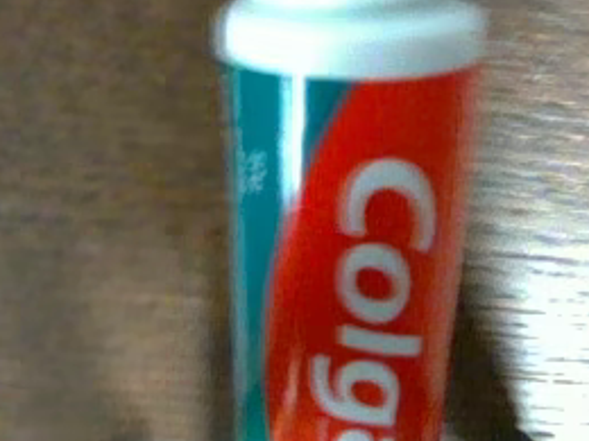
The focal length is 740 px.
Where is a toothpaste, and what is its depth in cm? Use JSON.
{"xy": [347, 46], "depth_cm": 5.4}
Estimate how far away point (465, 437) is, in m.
0.10
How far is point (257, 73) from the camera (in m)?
0.06
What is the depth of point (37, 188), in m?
0.08
